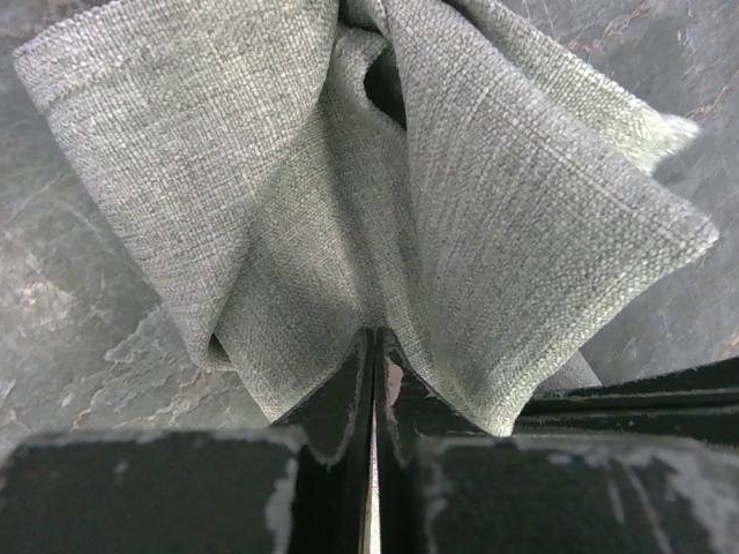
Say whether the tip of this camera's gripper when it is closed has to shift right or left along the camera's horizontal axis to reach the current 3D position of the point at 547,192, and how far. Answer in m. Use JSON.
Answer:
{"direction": "right", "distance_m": 0.029}

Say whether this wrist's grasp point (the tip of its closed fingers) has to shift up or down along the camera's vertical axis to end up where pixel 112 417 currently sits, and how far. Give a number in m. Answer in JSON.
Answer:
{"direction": "down", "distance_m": 0.018}

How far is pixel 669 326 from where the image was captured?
215 millimetres

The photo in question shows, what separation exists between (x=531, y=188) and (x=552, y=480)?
0.064 metres

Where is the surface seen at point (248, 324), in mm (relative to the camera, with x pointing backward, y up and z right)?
(-130, -12, -31)

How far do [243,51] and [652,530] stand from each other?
99mm

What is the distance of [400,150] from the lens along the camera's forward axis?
12.8 centimetres

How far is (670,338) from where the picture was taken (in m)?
0.217

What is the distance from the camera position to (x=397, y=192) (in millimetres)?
133

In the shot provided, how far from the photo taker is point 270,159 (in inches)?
4.21

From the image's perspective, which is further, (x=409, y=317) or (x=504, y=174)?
(x=409, y=317)

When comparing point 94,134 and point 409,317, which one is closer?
point 94,134

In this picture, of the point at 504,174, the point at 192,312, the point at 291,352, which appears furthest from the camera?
the point at 291,352

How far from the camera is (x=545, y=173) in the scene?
8.5 cm

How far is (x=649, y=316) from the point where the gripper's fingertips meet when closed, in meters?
0.131

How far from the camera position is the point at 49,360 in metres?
0.124

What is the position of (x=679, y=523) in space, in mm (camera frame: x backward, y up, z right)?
(-30, -15, 19)

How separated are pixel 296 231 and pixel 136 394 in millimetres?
62

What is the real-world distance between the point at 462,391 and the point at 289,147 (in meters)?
0.070

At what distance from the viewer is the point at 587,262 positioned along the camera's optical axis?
8.2cm

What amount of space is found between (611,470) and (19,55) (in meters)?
0.114

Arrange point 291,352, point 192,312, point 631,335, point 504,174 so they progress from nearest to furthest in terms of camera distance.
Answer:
1. point 504,174
2. point 192,312
3. point 291,352
4. point 631,335

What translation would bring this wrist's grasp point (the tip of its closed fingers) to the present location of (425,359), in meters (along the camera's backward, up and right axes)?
(-0.001, -0.006, 0.015)

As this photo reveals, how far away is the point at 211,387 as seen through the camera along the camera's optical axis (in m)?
0.142

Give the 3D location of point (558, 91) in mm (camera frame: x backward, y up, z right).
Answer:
(-110, 41, 42)

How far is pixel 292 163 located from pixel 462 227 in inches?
1.82
